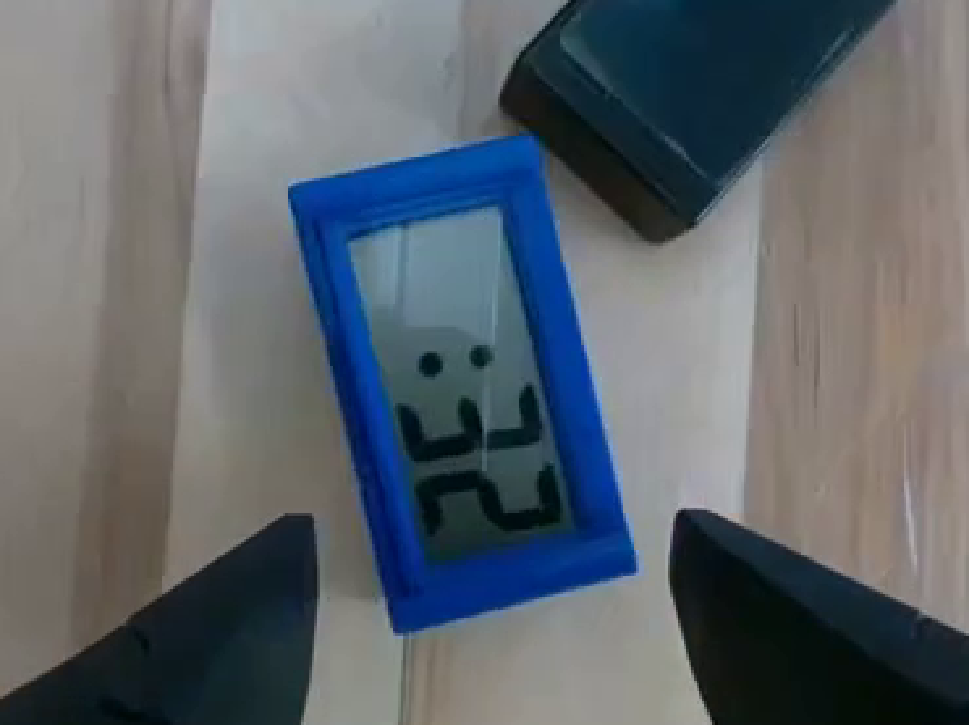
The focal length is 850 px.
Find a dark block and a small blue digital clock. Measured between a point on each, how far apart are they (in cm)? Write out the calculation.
Dark block: pixel (666, 71), depth ≈ 11.8 cm
Small blue digital clock: pixel (428, 239), depth ≈ 11.5 cm
Offset in the image plane ≈ 4.1 cm
Depth offset = 11.8 - 11.5 = 0.3 cm
Total distance = √(offset in the image plane² + depth offset²) = √(4.1² + 0.3²) = 4.1 cm
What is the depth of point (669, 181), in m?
0.118
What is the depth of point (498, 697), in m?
0.129
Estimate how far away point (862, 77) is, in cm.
13.8
